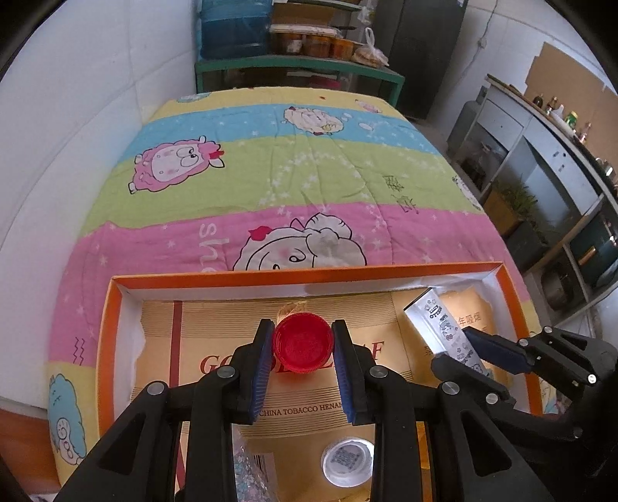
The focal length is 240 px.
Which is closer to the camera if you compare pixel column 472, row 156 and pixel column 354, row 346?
pixel column 354, row 346
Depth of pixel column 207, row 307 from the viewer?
141 millimeters
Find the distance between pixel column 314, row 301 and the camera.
153 millimeters
